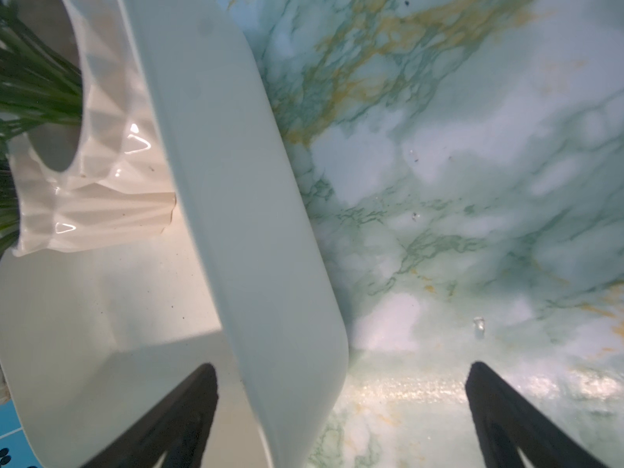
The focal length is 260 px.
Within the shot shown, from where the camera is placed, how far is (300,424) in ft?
0.318

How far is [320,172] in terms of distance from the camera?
0.474 feet

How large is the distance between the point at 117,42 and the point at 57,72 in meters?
0.031

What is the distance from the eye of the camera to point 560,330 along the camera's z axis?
9.8 centimetres

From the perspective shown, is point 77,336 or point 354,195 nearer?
point 354,195

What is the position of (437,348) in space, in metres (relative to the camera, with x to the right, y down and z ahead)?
(0.063, 0.053, 0.126)

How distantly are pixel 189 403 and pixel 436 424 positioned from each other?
120 millimetres

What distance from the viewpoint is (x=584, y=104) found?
8.4 centimetres

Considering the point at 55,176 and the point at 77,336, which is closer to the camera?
the point at 55,176

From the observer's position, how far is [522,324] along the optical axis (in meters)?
0.105

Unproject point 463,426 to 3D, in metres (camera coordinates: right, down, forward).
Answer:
(0.075, 0.089, 0.125)

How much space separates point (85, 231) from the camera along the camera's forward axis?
0.187 m

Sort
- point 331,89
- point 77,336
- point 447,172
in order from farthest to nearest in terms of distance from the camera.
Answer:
point 77,336 > point 331,89 > point 447,172

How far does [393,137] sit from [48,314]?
0.399m

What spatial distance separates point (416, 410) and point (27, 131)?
225 mm

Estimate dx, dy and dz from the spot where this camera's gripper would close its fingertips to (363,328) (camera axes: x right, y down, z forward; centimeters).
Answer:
(2.0, 0.0, 5.0)

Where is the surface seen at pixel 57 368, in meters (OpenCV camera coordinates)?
(-0.271, 0.134, 0.310)

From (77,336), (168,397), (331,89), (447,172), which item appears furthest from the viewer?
(77,336)

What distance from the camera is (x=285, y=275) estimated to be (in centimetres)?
11.1

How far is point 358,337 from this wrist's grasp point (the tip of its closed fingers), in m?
0.056

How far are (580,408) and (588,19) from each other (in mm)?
138

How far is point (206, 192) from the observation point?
0.090 m

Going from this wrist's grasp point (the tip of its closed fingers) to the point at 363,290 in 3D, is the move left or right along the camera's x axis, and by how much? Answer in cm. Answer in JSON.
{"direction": "right", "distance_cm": 2.0}

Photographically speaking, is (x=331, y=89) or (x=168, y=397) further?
(x=331, y=89)

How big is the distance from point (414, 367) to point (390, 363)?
1.3cm

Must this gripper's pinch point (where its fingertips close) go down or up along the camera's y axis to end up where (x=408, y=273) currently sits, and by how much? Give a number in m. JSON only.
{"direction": "up", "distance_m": 0.031}

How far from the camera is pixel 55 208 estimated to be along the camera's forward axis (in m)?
0.165
